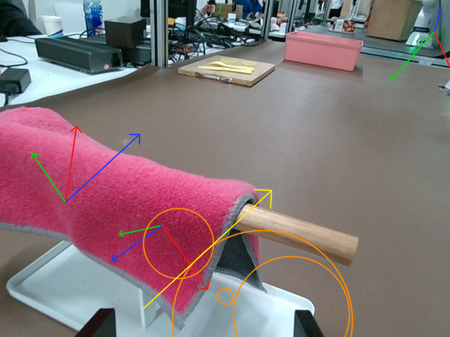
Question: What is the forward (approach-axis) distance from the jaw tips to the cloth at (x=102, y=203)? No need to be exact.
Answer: around 2 centimeters

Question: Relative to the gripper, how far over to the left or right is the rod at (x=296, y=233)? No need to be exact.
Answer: right: 4 centimeters

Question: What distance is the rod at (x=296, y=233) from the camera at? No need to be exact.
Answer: around 15 centimeters

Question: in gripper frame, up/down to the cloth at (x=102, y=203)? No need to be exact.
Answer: up: 6 centimeters

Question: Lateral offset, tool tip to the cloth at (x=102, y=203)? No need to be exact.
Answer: left: 6 centimeters

